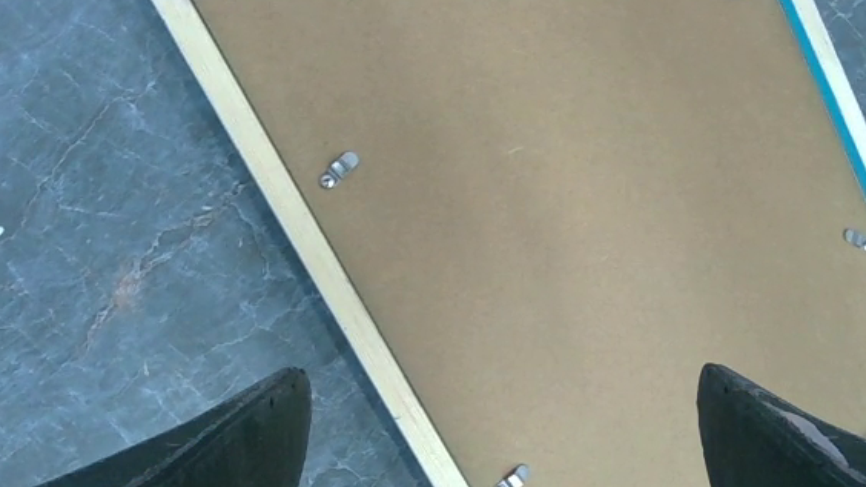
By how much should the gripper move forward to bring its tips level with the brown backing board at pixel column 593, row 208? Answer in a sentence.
To be level with the brown backing board at pixel column 593, row 208, the gripper must still advance 0.187 m.
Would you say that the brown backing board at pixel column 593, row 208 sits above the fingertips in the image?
Yes.
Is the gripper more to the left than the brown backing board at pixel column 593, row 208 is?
yes
